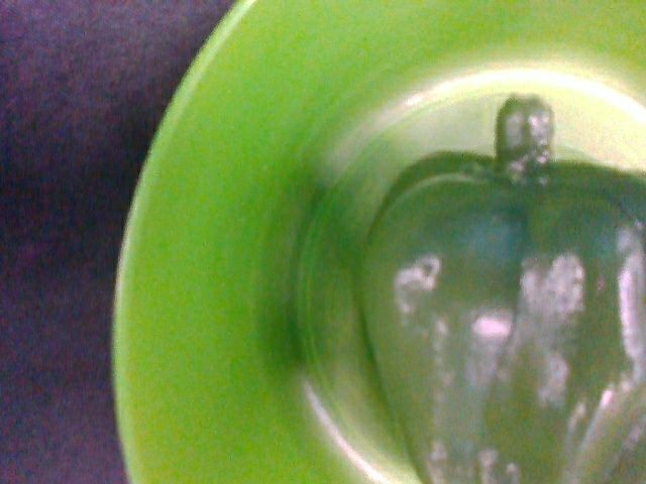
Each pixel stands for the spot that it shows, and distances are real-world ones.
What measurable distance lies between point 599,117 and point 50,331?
111 millimetres

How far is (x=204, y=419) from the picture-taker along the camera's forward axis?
85mm

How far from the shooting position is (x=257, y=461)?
0.095m

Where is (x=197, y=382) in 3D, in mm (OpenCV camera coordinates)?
(-18, 19, 86)

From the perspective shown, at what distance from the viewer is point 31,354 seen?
0.118m

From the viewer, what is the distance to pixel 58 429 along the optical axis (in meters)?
0.118

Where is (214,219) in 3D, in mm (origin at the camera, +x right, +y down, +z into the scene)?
(-16, -3, 89)

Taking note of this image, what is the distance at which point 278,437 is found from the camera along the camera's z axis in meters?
0.104

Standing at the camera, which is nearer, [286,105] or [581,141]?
[286,105]

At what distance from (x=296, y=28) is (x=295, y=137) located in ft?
0.080

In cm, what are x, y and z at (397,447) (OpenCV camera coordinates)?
(1.4, 3.8, 11.6)

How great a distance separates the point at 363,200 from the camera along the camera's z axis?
4.57 inches

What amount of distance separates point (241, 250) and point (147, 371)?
0.106 feet

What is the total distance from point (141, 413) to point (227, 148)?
3.6 cm

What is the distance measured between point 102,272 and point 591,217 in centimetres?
8.7

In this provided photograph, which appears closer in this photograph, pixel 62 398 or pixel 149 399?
pixel 149 399

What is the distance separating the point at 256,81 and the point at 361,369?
60 mm

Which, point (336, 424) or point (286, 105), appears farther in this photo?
point (336, 424)

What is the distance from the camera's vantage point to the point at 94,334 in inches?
4.65

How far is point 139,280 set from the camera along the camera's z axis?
0.236 ft

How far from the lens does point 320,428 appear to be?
11.5 cm
